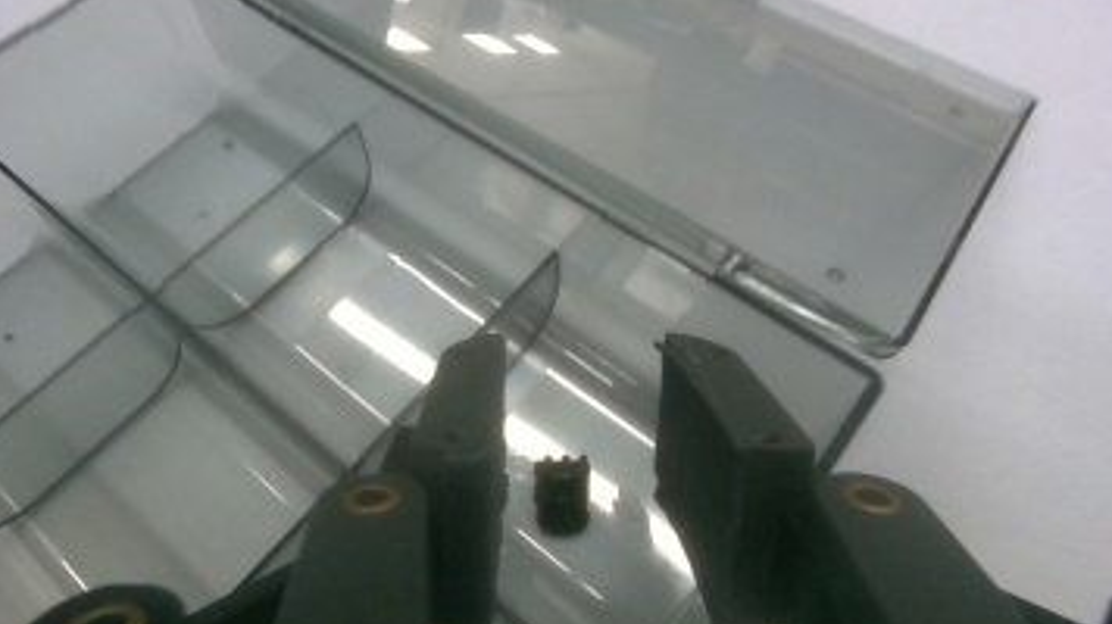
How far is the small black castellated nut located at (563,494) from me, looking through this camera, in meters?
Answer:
0.136 meters
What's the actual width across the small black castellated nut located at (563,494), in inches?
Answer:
0.4 inches
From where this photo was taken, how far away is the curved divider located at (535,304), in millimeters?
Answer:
143 millimeters
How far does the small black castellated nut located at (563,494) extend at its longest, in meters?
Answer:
0.016 meters
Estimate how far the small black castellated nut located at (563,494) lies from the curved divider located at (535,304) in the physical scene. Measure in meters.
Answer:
0.039 meters
